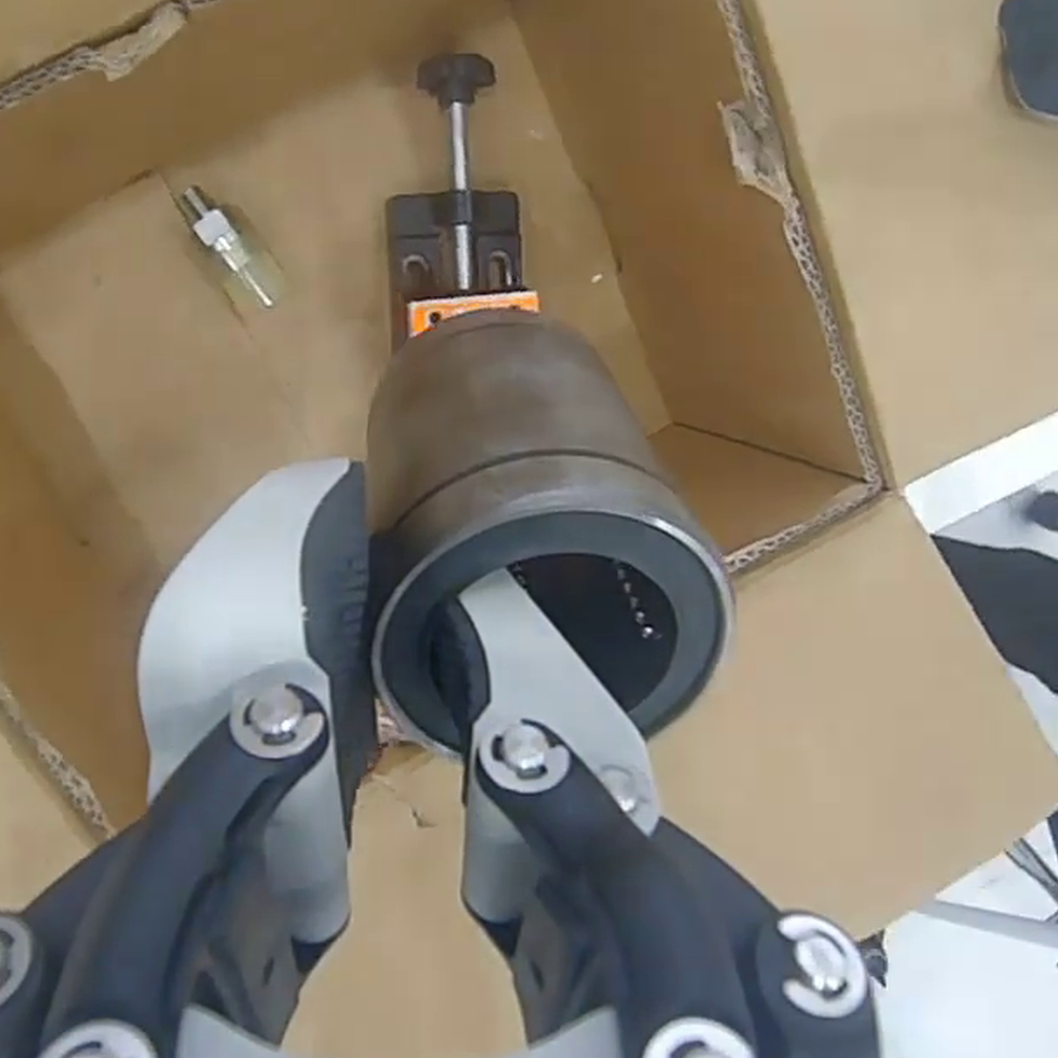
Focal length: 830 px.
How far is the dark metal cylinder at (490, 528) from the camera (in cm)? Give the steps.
Actual span ≈ 4.7 cm
Edges: (373, 540), (689, 509)
Span in the image = √((689 − 373)² + (540 − 509)²) = 318 px
Depth = focal length × actual span / span in the image = 830 × 4.7 / 318 = 12.3 cm
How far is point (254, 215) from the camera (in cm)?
37.7
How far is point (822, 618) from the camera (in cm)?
28.3
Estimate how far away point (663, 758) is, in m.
0.28
